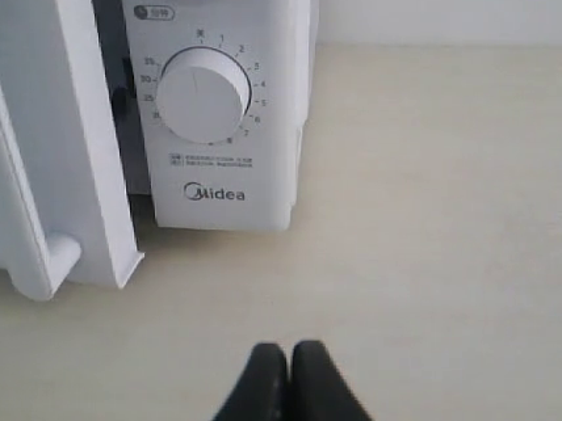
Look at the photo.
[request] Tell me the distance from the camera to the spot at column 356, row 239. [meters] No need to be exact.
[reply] 0.40
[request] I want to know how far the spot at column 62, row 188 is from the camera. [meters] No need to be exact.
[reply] 0.28
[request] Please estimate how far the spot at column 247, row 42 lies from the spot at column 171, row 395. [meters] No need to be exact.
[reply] 0.17
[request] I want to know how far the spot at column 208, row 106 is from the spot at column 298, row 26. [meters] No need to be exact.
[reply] 0.06
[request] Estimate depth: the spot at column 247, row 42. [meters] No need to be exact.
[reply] 0.31
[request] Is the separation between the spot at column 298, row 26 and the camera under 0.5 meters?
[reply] Yes
